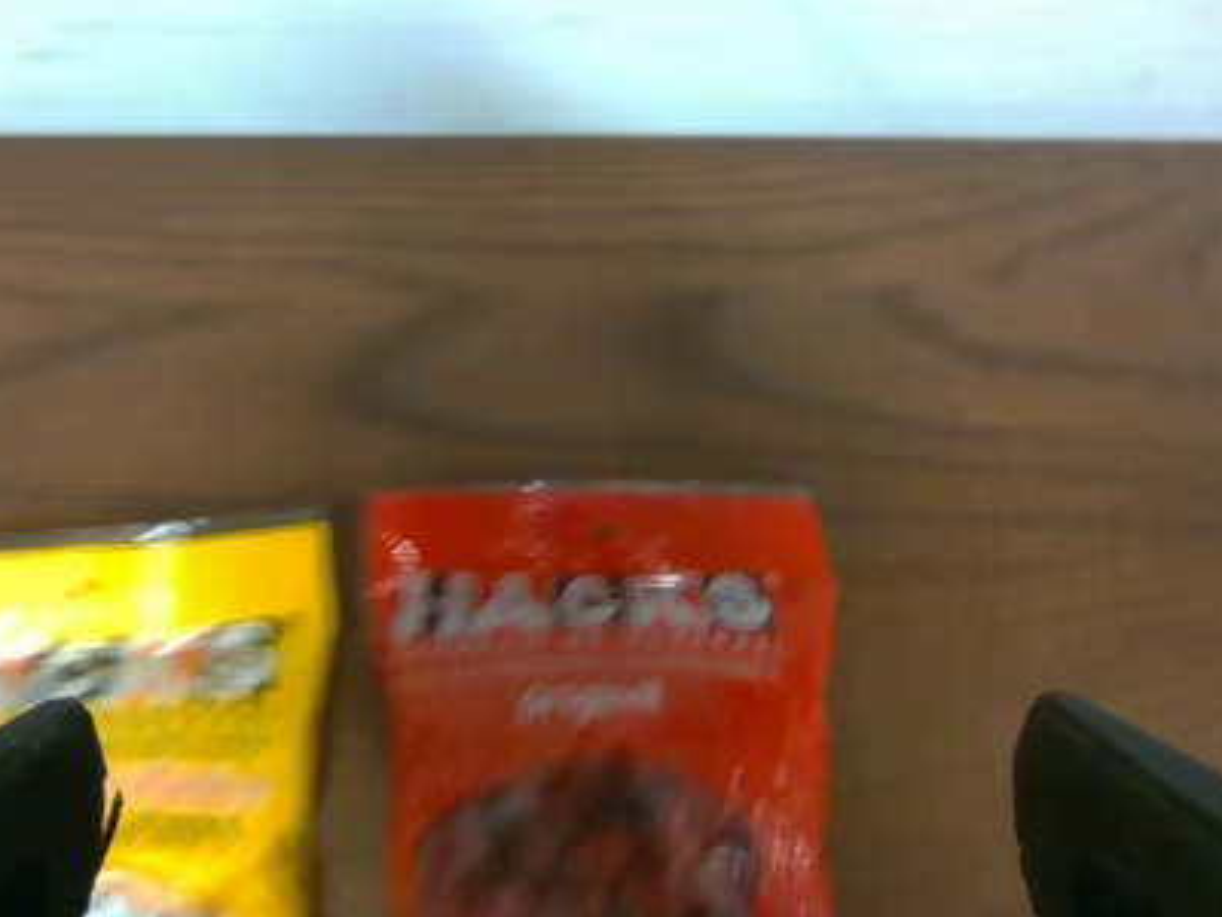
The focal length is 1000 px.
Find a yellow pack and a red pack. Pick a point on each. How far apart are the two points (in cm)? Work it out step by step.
Yellow pack: at (163, 618), depth ≈ 21.7 cm
Red pack: at (597, 615), depth ≈ 22.8 cm
Difference across the image ≈ 9.6 cm
Depth difference = 22.8 - 21.7 = 1.1 cm
Total distance = √(difference across the image² + depth difference²) = √(9.6² + 1.1²) = 9.7 cm
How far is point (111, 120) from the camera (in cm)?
32.2
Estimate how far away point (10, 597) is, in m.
0.22
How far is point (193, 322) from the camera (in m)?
0.28
